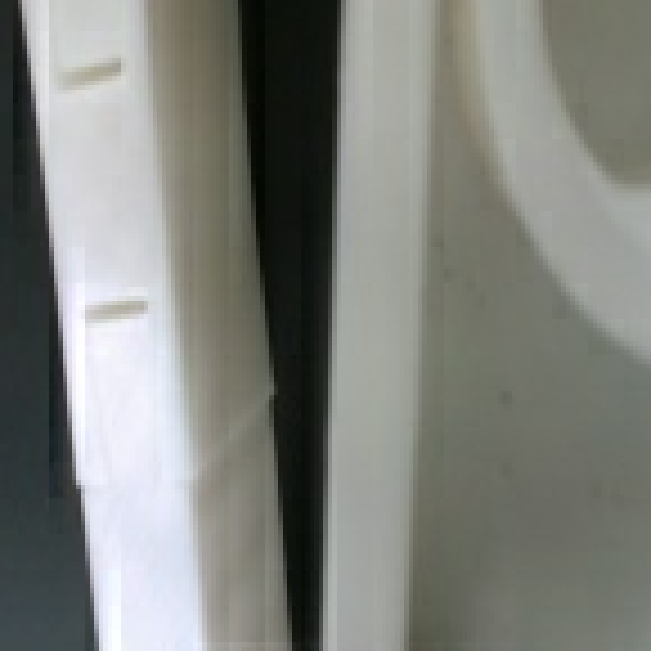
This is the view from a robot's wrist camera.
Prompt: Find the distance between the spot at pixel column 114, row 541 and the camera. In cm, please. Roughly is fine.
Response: 11 cm.

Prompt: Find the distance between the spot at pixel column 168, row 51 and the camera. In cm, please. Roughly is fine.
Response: 10 cm.

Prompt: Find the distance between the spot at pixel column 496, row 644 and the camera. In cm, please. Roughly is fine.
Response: 8 cm.

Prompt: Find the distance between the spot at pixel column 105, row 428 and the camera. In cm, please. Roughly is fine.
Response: 11 cm.

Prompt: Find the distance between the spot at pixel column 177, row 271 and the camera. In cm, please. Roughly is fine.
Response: 10 cm.

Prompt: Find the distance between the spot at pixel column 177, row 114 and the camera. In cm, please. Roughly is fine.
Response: 10 cm.

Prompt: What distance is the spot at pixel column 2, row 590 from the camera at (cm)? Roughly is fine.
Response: 16 cm.

